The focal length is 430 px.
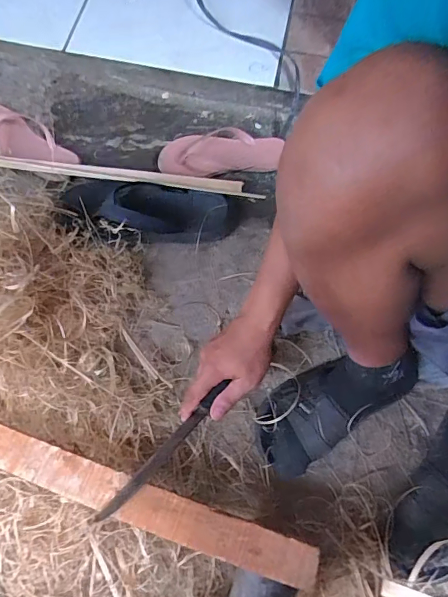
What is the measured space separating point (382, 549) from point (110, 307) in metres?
0.50

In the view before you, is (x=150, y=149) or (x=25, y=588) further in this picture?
(x=150, y=149)

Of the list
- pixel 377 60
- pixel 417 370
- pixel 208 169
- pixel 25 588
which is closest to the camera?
pixel 377 60

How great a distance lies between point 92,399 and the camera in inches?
24.08

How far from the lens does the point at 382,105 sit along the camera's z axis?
226 millimetres

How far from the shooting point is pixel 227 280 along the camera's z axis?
712 millimetres

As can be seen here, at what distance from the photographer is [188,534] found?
510mm

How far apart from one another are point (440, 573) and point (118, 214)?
0.67m

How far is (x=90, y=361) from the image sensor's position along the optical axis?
62.7cm

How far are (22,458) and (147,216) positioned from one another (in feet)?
1.29

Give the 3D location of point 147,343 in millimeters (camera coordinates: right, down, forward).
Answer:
(-121, 71, 678)

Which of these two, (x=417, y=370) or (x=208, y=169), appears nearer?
(x=417, y=370)

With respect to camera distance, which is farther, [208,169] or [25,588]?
[208,169]

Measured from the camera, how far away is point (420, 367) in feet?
2.12

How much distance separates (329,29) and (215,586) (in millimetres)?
977

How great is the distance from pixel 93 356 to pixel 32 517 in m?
0.22

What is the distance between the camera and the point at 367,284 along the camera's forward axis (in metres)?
0.31

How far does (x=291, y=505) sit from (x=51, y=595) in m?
0.32

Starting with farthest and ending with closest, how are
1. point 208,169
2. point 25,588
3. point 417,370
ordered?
1. point 208,169
2. point 417,370
3. point 25,588

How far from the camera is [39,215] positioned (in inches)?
26.68

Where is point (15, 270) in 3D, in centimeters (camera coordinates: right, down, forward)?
(-29.2, -4.0, 59.7)

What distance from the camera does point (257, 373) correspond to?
0.53m

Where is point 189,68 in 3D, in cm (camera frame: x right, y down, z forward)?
(-6.6, -43.2, 82.2)
